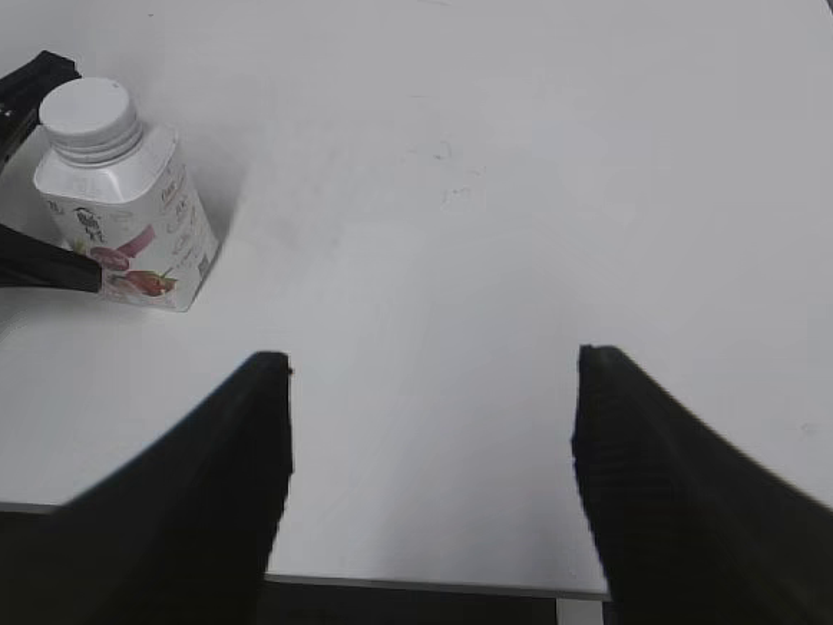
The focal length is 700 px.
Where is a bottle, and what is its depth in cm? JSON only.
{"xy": [113, 181], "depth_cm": 30.7}
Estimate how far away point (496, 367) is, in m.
0.38
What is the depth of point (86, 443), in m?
0.34
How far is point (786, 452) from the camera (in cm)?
35.7
